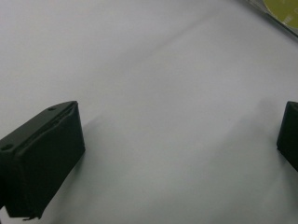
[INFO] viewer distance to the pale table cover @ [156, 70] (inches): 4.5
[INFO] viewer distance to the spot at pixel [36, 80] (inches): 4.6
[INFO] viewer distance to the spot at pixel [180, 11] (inches): 5.1
